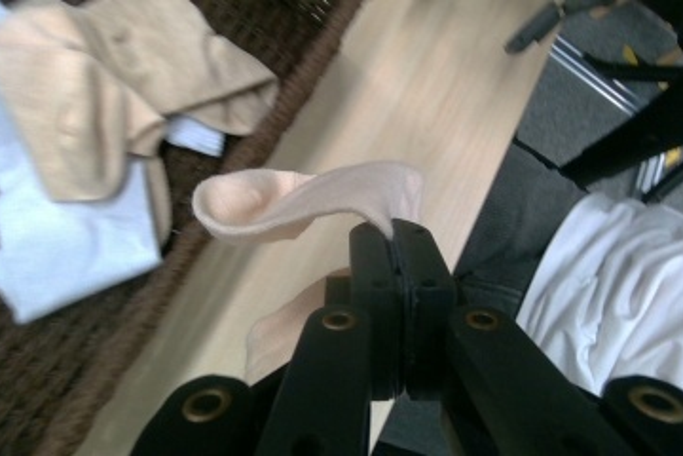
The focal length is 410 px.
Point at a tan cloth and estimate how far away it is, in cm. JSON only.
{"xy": [99, 67], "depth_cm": 22.1}
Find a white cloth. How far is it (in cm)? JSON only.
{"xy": [636, 308], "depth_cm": 33.9}
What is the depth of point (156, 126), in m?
0.245
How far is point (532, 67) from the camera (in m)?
0.385
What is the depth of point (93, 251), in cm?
23.4
